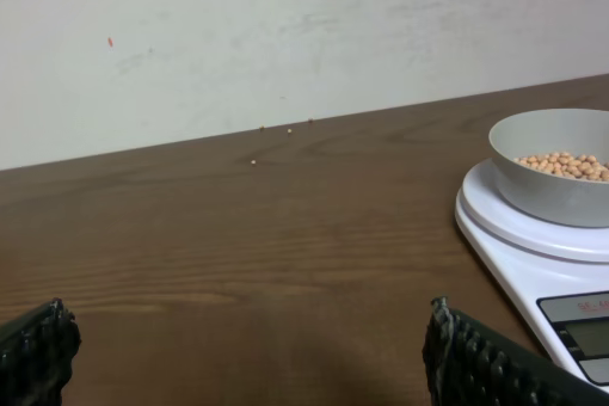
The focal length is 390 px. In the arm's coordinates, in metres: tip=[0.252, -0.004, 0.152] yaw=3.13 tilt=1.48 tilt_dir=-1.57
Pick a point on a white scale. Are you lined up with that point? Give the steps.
White scale: pixel (537, 245)
Where the gripper would land if lowered vertically: below the picture
Gap right in the picture: about 0.183 m
Gap up in the picture: about 0.149 m
Picture right, in the arm's axes = (cos(yaw), sin(yaw)) = (cos(3.13), sin(3.13)) = (-1.000, 0.012)
Picture up, in the arm's axes = (-sin(yaw), cos(yaw)) = (-0.012, -1.000)
Move = gap right * picture right + gap up * picture up = 0.183 * (-1.000, 0.012) + 0.149 * (-0.012, -1.000) = (-0.185, -0.147) m
Target = tip + move = (0.252, -0.004) + (-0.185, -0.147) = (0.067, -0.151) m
Distance to move = sqrt((-0.185)^2 + (-0.147)^2) = 0.236 m
Lined up (within 0.02 m)? 0.236 >= 0.02, so no
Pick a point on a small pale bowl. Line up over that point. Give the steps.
Small pale bowl: pixel (567, 165)
Where the gripper would land if lowered vertically: below the picture
Gap right in the picture: about 0.247 m
Gap up in the picture: about 0.221 m
Picture right, in the arm's axes = (cos(yaw), sin(yaw)) = (cos(3.13), sin(3.13)) = (-1.000, 0.012)
Picture up, in the arm's axes = (-sin(yaw), cos(yaw)) = (-0.012, -1.000)
Move = gap right * picture right + gap up * picture up = 0.247 * (-1.000, 0.012) + 0.221 * (-0.012, -1.000) = (-0.250, -0.218) m
Target = tip + move = (0.252, -0.004) + (-0.250, -0.218) = (0.002, -0.222) m
Distance to move = sqrt((-0.250)^2 + (-0.218)^2) = 0.332 m
Already lined up (within 0.02 m)? 0.332 >= 0.02, so no
